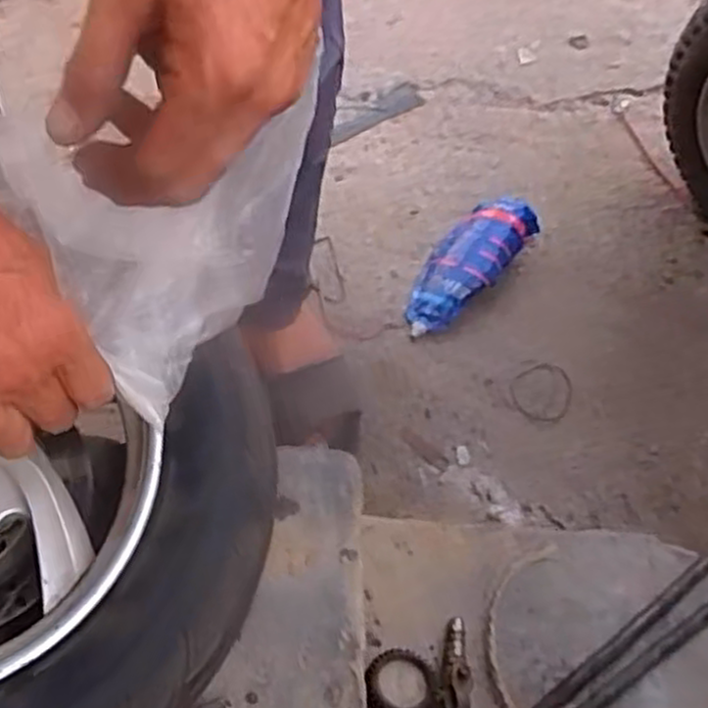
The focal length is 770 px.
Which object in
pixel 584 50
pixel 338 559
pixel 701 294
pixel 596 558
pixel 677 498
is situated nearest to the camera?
pixel 338 559

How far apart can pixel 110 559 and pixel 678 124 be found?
3.388 ft

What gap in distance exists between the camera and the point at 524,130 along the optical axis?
4.039ft

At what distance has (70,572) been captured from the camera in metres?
0.370

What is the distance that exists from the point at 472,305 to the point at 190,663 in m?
0.788

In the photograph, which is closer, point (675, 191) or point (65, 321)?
point (65, 321)

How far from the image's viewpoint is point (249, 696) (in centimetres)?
41.5

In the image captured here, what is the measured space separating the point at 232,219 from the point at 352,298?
2.090 ft

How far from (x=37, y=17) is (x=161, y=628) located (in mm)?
1150

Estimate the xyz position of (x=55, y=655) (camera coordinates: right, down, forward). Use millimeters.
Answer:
(-138, 140, 325)

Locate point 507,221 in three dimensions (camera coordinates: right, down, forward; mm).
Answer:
(183, -160, 1067)

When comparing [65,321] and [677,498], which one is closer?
[65,321]

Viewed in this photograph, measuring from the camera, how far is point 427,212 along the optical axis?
3.691ft

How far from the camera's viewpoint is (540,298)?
1.092 m

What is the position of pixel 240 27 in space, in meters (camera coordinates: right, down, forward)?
(-0.042, -0.111, 0.279)

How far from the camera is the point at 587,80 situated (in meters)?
1.317

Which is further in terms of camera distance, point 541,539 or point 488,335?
point 488,335

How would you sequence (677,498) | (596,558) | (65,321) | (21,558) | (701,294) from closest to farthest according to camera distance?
(65,321)
(21,558)
(596,558)
(677,498)
(701,294)

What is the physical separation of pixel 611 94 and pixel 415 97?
292 millimetres

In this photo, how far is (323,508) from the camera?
1.586 feet

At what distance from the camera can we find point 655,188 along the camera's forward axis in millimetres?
1221

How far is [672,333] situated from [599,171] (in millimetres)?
258

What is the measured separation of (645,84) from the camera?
1330 mm
